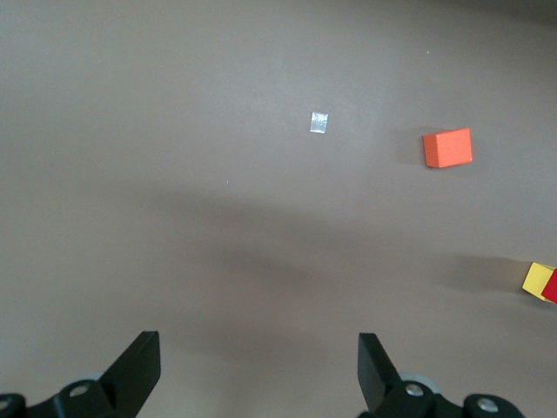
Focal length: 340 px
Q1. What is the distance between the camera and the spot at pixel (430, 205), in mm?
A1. Around 550mm.

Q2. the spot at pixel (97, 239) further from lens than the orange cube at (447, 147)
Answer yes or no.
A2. Yes.

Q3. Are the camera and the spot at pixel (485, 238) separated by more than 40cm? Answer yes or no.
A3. Yes.

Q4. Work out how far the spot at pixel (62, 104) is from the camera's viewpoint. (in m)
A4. Around 0.524m.

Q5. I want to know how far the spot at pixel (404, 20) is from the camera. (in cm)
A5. Around 49.8cm.

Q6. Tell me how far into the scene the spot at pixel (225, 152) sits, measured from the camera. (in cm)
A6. Around 53.7cm.

